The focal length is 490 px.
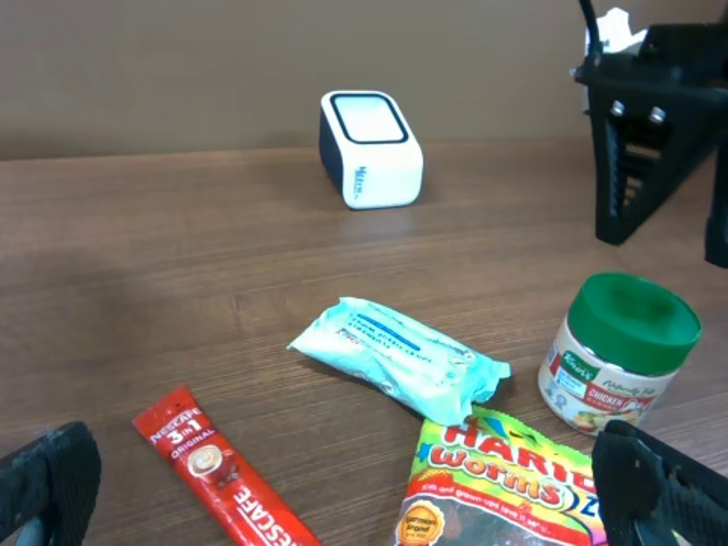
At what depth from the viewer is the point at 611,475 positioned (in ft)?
0.296

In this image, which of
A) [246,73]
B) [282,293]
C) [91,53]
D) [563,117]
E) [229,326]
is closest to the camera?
[229,326]

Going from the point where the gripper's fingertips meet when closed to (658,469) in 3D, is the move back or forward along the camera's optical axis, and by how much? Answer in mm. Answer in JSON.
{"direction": "back", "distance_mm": 18}

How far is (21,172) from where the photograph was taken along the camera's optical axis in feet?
1.645

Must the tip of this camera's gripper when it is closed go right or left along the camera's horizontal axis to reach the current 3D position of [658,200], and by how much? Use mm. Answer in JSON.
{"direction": "right", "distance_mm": 135}

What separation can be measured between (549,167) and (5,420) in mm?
649

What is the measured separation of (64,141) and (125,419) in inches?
15.53

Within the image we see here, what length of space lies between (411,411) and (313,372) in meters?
0.070

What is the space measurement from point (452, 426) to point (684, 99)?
19.5cm

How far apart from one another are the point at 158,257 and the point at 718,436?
1.420 feet

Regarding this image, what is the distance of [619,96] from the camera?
0.226 metres

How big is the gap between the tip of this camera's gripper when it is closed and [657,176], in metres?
0.196

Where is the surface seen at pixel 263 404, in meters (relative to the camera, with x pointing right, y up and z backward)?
(-0.062, -0.081, -0.303)

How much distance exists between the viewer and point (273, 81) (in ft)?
1.899

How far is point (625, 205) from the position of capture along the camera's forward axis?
0.240 m

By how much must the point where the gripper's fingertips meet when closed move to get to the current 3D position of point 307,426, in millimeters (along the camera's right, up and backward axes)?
(-31, -58, -198)

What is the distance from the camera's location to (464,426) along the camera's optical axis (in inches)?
11.19

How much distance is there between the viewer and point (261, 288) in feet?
1.291

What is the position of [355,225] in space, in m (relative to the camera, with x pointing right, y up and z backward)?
(-0.008, 0.047, -0.490)

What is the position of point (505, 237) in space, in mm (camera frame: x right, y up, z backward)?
(144, 36, -505)

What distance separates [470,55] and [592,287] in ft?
1.532

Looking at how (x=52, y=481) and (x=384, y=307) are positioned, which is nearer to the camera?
(x=52, y=481)

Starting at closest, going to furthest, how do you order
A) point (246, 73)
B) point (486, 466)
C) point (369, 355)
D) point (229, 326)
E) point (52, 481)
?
1. point (52, 481)
2. point (486, 466)
3. point (369, 355)
4. point (229, 326)
5. point (246, 73)

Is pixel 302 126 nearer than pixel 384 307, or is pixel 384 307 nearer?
pixel 384 307

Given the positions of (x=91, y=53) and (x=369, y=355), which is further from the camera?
(x=91, y=53)

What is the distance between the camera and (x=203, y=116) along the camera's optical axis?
0.574 meters

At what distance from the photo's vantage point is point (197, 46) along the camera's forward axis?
528mm
